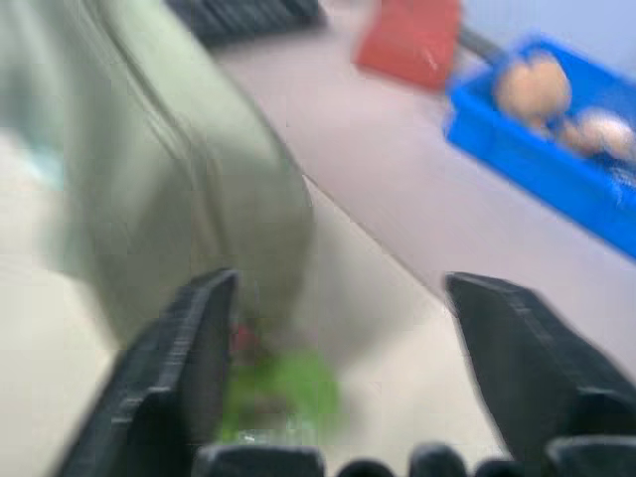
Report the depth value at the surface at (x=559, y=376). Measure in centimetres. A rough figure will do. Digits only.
6

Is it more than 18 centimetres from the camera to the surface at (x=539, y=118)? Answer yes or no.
Yes

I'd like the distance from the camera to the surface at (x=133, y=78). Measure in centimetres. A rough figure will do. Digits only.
14

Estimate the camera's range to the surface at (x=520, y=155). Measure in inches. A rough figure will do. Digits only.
15

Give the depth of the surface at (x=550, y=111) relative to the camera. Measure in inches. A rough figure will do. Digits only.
17

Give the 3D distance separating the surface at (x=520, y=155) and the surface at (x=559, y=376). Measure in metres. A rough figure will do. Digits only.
0.37

